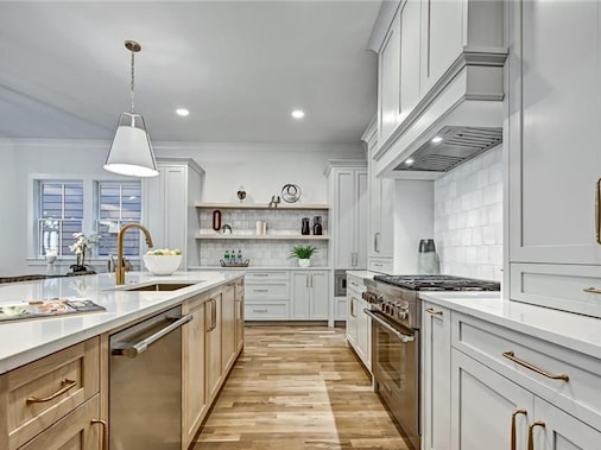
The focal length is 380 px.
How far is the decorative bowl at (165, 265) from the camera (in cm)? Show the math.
Edge pixels: (143, 261), (181, 264)
Actual span: about 28.6 cm
Apparent span = sqrt((181 - 143)^2 + (264 - 261)^2) = 38 px
Distance from the camera = focal length * actual span / apparent span = 380 * 28.6 / 38 = 286.0 cm
